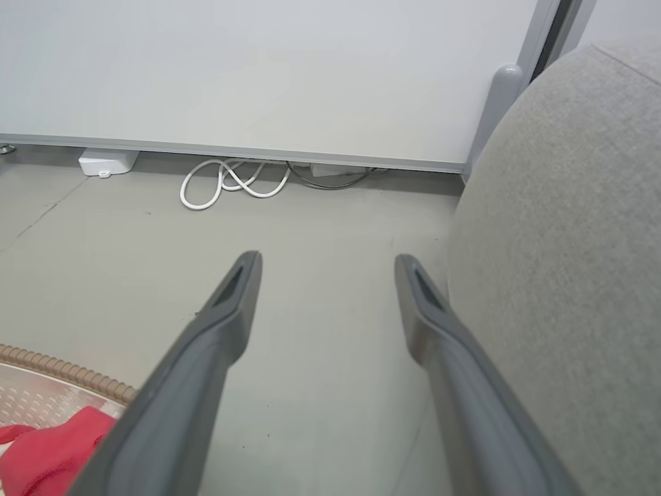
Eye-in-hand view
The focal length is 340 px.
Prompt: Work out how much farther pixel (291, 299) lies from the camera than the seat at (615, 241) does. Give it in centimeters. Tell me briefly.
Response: Approximately 33cm.

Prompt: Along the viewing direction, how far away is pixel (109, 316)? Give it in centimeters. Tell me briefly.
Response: Close to 43cm.

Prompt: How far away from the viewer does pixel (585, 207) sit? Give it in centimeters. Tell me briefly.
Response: Depth: 15cm.

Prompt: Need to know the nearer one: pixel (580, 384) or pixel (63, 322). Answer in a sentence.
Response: I'd say pixel (580, 384).

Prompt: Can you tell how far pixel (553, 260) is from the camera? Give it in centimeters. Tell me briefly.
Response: Looks like 16cm.

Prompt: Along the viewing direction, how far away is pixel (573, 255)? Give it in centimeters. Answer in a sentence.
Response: The camera is 15cm from pixel (573, 255).

